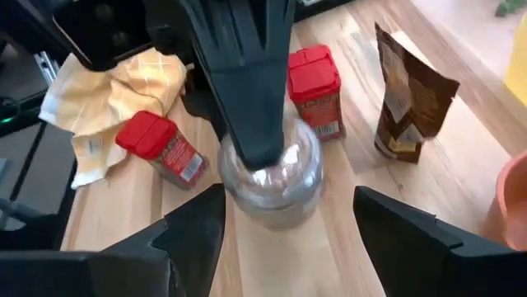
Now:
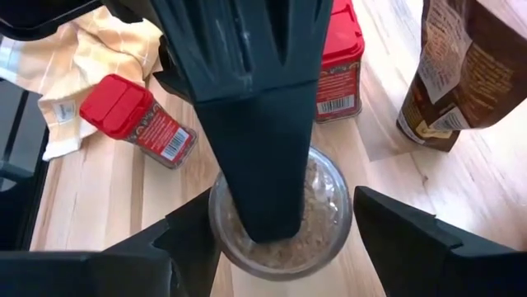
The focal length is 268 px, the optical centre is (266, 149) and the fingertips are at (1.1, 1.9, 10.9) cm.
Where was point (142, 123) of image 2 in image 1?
[167, 147]
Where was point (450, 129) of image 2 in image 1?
[413, 143]
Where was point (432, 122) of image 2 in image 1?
[398, 137]
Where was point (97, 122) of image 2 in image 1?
[131, 147]
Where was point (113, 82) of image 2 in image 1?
[144, 115]
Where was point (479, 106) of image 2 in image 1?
[425, 120]
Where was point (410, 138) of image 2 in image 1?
[386, 154]
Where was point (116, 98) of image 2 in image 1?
[147, 128]
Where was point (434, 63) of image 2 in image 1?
[393, 93]
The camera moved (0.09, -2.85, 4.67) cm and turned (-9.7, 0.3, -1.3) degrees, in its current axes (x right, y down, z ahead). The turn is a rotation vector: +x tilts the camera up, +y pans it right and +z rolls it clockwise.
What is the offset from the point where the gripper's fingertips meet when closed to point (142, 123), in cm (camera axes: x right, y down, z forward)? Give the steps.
Same point in image 1: (167, 147)
Lens distortion: small
Corrected for the turn = (167, 147) rotated by (9.7, -0.3, 1.3) degrees = (164, 99)
Shift in y = 99 - 123 = -24 px
Pixels from centre = 99 - 149 = -50 px
Depth = (focal length * move down - pixels from centre * move ahead) / shift = (268 * (-2.85) - (-50) * 4.67) / (-24) = (-763.8 - (-233.5)) / (-24) = -530.3 / (-24) = 22.1 cm
Right of the camera = (x - centre x) * depth / focal length = (142 - 266) * 22.1 / 268 = -10.2 cm
Down from the camera = (y - centre y) * depth / focal length = (123 - 149) * 22.1 / 268 = -2.1 cm
Offset = (right, down, depth) - fingertips = (-10.2, -2.1, 22.1) - (1.1, 1.9, 10.9) = (-11.3, -4.0, 11.2) cm
If I closed now, would that point be between the fingertips? no
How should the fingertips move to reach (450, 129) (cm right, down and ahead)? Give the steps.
Same point in image 1: (413, 143)
Lens distortion: small
Corrected for the turn = (413, 143) rotated by (9.7, -0.3, 1.3) degrees = (414, 100)
Shift in x = 414 - 450 = -36 px
Pixels from centre = 414 - 266 = 148 px
Depth = (focal length * move right - pixels from centre * move ahead) / shift = (268 * 0.09 - 148 * 4.67) / (-36) = (24.12 - 691.16) / (-36) = -667.04 / (-36) = 18.5 cm
Right of the camera = (x - centre x) * depth / focal length = (450 - 266) * 18.5 / 268 = 12.7 cm
Down from the camera = (y - centre y) * depth / focal length = (129 - 149) * 18.5 / 268 = -1.4 cm
Offset = (right, down, depth) - fingertips = (12.7, -1.4, 18.5) - (1.1, 1.9, 10.9) = (11.6, -3.3, 7.6) cm
If I closed now, would that point be between the fingertips? no
